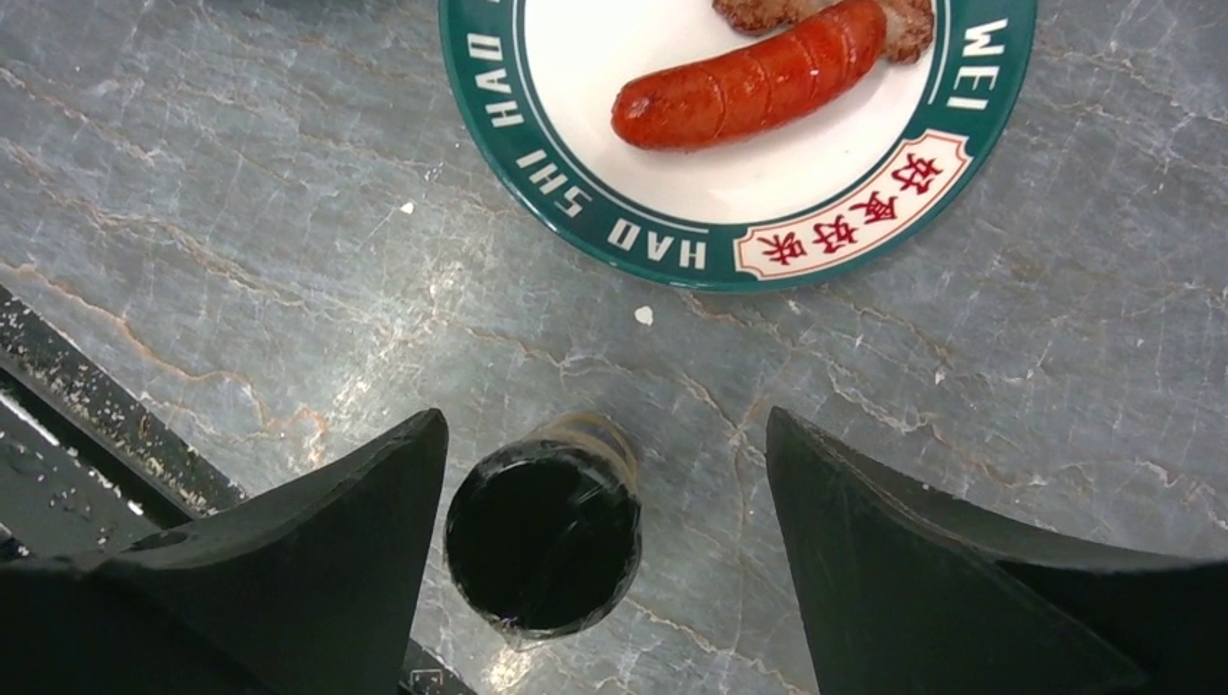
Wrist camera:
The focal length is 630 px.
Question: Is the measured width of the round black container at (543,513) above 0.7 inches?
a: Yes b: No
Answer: a

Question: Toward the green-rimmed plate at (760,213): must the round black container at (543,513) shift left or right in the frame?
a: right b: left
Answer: a

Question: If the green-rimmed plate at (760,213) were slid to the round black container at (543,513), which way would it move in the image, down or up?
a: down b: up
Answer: a

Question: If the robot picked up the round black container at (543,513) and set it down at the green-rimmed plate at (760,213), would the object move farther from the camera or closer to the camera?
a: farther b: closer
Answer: a

